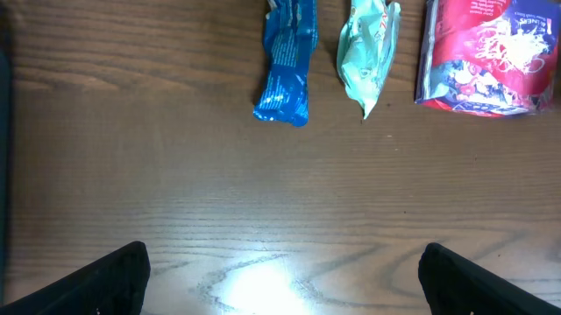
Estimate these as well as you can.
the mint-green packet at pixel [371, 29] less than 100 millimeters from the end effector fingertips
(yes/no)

no

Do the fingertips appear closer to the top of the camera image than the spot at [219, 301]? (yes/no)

Yes.

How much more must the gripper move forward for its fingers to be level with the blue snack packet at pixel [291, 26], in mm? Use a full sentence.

The gripper's remaining advance to be level with the blue snack packet at pixel [291, 26] is 234 millimeters.

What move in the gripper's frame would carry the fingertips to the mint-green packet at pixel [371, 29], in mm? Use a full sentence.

The gripper should go 87 millimeters right, 64 millimeters up and 235 millimeters forward.

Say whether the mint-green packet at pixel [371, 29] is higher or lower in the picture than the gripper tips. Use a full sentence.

In the picture, the mint-green packet at pixel [371, 29] appears higher than the gripper tips.

